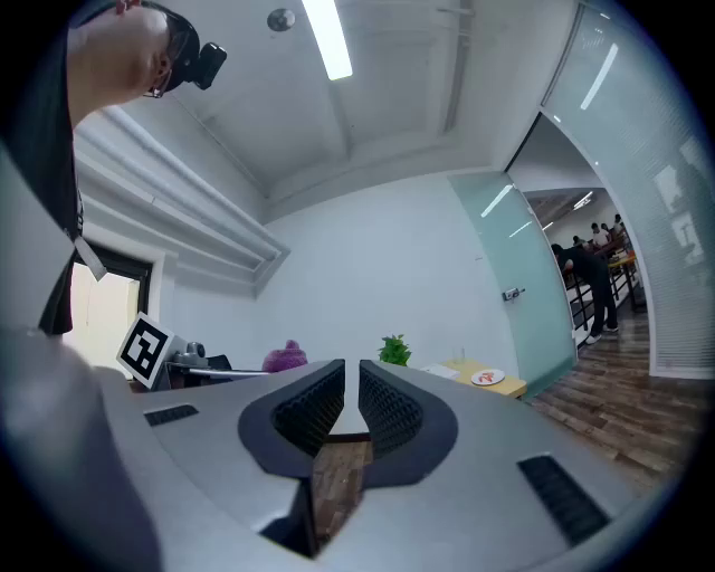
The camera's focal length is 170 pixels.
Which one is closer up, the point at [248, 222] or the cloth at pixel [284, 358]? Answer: The cloth at pixel [284, 358]
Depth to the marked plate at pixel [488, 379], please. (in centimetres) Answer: Approx. 57.2 cm
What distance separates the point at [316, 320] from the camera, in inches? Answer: Approx. 60.6 in
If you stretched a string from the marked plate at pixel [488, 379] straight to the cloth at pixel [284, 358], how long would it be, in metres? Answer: Approx. 0.851 m
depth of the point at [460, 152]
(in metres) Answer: Approx. 1.849 m
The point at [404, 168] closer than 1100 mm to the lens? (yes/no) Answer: No
